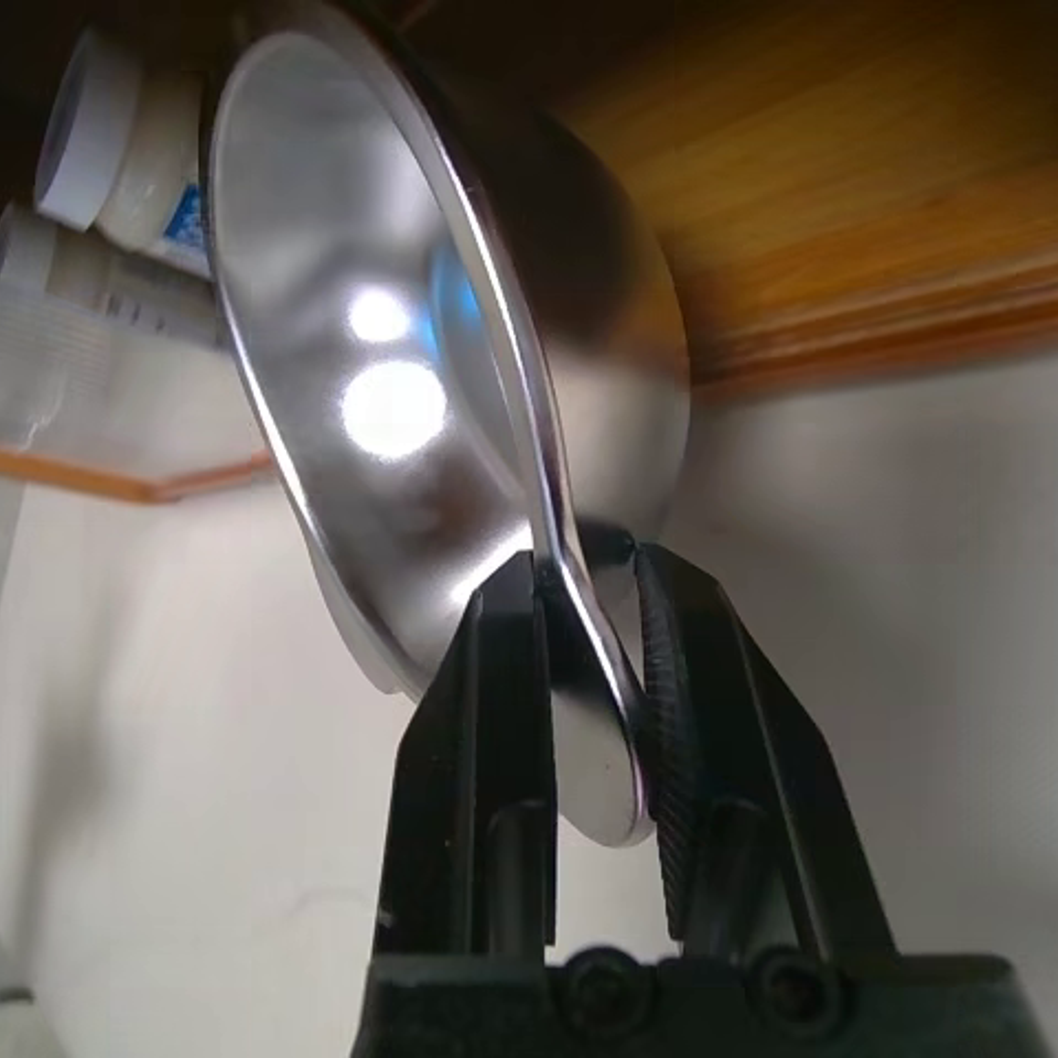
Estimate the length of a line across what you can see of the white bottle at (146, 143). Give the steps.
Actual size ≈ 5.4 cm
Edge pixels: (112, 242), (172, 73)
Size in the image = √((172 − 112)² + (242 − 73)²) = 179 px
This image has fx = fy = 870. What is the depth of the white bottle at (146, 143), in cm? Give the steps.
Depth = focal length × actual size ÷ size in the image = 870 × 5.4 ÷ 179 = 26.2 cm
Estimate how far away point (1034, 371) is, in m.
0.144
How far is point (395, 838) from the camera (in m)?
0.069
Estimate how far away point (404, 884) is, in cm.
6.6
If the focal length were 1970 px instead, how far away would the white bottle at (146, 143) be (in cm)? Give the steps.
Depth = focal length × actual size ÷ size in the image = 1970 × 5.4 ÷ 179 = 59.4 cm
